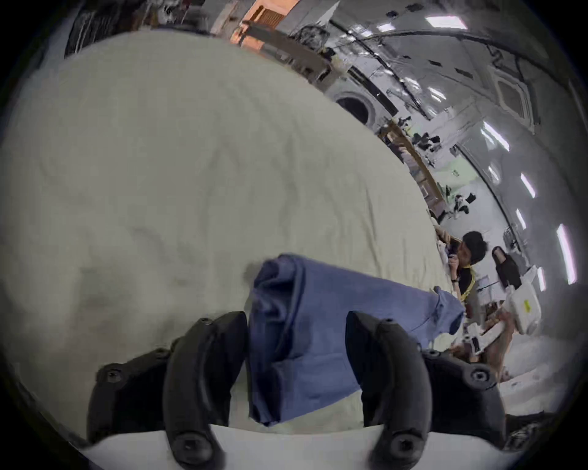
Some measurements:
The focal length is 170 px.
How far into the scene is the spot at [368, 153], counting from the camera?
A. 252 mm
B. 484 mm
B. 484 mm
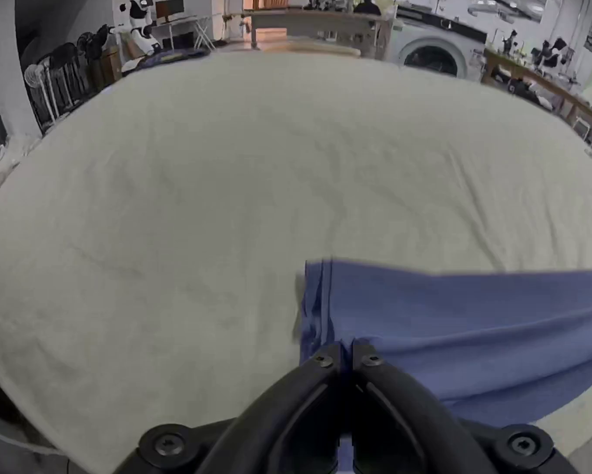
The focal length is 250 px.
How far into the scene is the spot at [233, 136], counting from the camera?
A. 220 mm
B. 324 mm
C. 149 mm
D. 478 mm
B. 324 mm
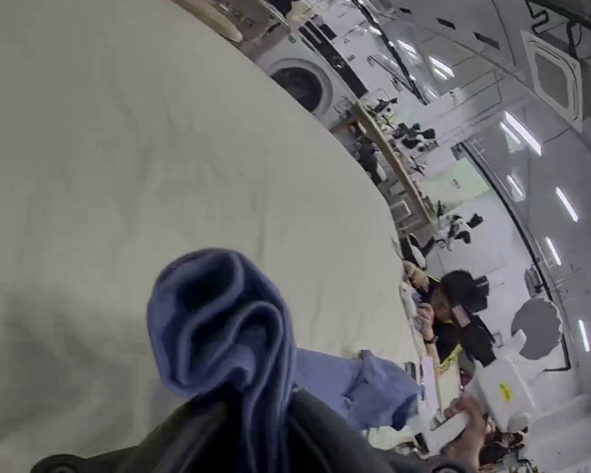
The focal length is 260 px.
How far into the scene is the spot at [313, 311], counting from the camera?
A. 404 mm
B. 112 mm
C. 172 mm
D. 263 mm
A. 404 mm
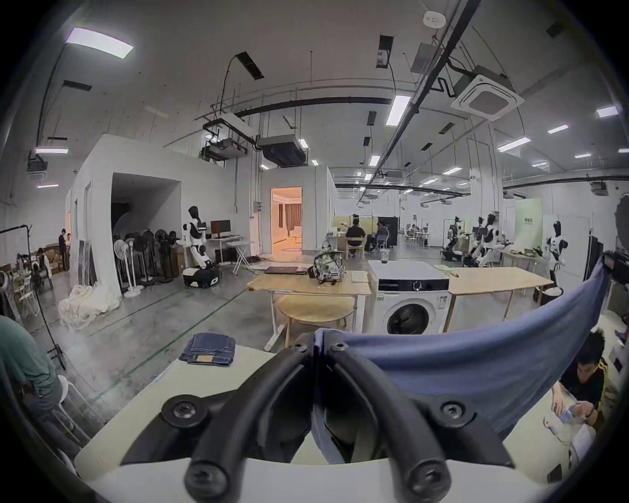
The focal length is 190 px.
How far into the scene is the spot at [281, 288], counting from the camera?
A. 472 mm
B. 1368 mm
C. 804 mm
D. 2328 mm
B. 1368 mm
